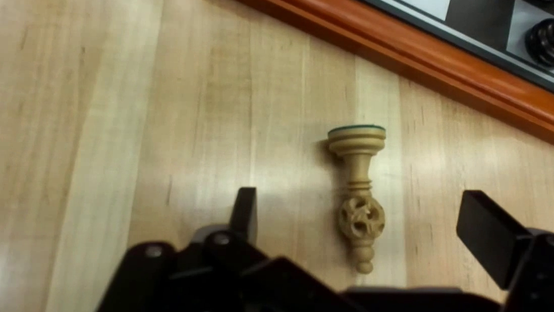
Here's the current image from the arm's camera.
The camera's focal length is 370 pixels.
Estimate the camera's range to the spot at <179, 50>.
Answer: 0.191 m
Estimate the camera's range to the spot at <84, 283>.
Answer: 0.157 m
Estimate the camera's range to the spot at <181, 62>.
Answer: 0.189 m
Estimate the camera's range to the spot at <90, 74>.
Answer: 0.181 m
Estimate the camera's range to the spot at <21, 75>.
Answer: 0.175 m
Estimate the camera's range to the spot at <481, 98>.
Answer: 0.196 m
